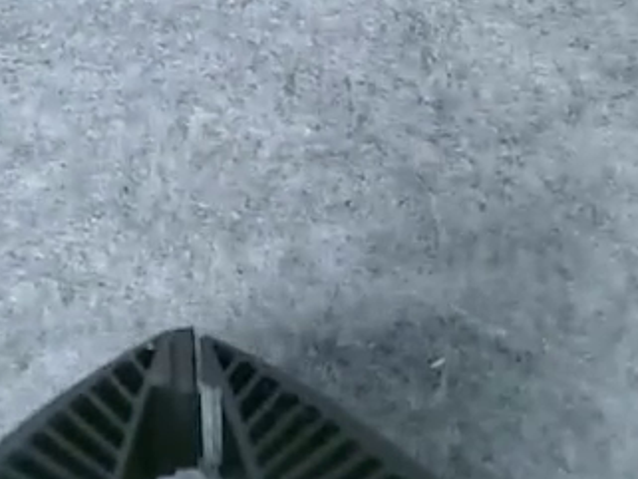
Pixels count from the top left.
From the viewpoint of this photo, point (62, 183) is 0.193 m away.
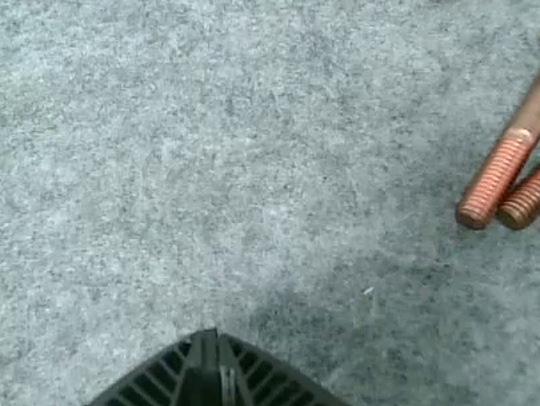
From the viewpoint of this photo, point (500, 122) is 0.186 m away.
